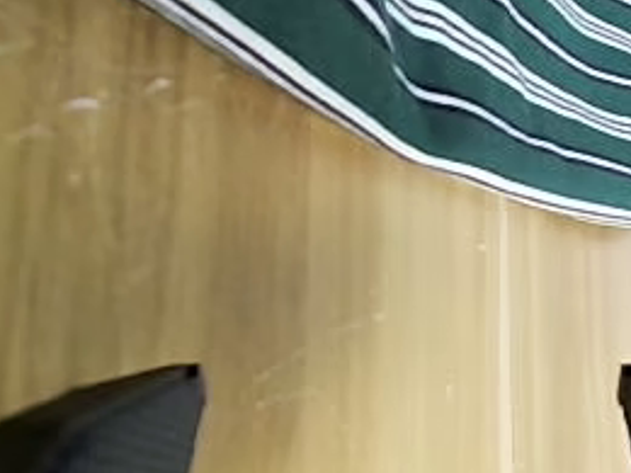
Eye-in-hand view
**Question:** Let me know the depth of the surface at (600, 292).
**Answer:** The surface at (600, 292) sits about 259 millimeters away.

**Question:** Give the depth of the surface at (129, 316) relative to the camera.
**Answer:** About 118 millimeters from the camera.

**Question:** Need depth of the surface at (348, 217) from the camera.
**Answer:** Close to 164 millimeters.

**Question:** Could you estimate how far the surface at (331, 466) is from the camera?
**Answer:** 148 millimeters, roughly.

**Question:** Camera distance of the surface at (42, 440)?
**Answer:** The depth is 70 millimeters.

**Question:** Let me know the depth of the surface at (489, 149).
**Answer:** Roughly 209 millimeters from the viewpoint.

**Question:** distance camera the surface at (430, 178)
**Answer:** Roughly 192 millimeters.

